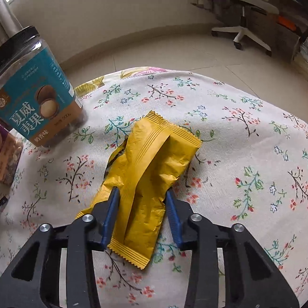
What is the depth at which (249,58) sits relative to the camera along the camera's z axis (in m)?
0.67

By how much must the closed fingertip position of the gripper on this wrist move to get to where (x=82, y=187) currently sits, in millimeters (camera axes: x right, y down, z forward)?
(-63, -3, 5)

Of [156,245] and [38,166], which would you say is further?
[38,166]

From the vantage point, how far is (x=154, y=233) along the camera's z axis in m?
0.10

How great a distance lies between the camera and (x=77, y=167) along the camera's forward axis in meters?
0.14

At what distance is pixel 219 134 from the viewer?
0.448ft

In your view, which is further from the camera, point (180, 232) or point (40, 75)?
point (40, 75)

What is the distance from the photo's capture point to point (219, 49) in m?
0.75

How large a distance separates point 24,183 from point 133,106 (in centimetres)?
19.8

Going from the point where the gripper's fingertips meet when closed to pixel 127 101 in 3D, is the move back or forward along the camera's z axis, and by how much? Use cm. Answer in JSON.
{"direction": "forward", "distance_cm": 5.4}

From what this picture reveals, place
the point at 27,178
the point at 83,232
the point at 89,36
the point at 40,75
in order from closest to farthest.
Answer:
1. the point at 83,232
2. the point at 40,75
3. the point at 27,178
4. the point at 89,36

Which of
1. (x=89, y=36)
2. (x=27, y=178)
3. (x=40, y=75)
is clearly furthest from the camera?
(x=89, y=36)

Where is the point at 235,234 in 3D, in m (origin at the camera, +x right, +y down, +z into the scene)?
(0.046, 0.044, 0.063)

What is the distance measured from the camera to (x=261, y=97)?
1.632 ft

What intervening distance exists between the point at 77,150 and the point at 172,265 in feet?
0.52

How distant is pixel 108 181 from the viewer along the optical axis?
0.12 metres

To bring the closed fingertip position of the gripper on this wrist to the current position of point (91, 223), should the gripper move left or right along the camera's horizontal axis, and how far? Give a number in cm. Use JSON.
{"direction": "left", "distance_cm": 2.6}

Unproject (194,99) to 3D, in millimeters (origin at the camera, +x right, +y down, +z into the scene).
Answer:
(52, -69, 173)

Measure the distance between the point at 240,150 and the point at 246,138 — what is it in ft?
0.06

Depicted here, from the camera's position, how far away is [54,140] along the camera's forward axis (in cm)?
16.6

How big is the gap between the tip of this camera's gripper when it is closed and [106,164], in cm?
5.0

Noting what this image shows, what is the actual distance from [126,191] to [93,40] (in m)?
1.37

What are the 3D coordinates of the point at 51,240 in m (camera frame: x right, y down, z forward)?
(-0.054, 0.047, 0.054)

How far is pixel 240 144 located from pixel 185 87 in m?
0.11

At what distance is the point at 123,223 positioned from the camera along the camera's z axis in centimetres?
10.0

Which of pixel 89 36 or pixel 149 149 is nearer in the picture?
pixel 149 149

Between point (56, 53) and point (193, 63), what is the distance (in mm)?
1140
